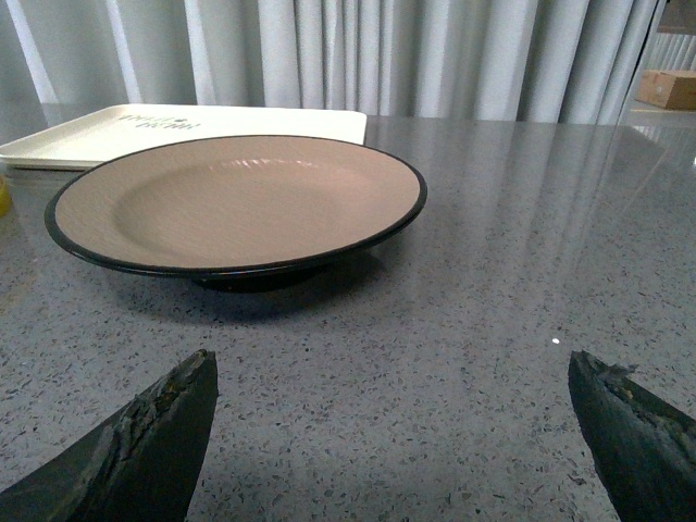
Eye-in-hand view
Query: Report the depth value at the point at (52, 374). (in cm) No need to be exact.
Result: The point at (52, 374) sits about 20 cm away.
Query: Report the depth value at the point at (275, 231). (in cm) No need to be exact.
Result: The point at (275, 231) sits about 29 cm away.
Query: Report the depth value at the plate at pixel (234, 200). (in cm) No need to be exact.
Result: The plate at pixel (234, 200) sits about 32 cm away.
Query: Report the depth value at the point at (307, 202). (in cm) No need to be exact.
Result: The point at (307, 202) sits about 32 cm away.
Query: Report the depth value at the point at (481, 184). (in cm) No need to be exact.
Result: The point at (481, 184) sits about 43 cm away.
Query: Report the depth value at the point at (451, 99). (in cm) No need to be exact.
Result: The point at (451, 99) sits about 69 cm away.
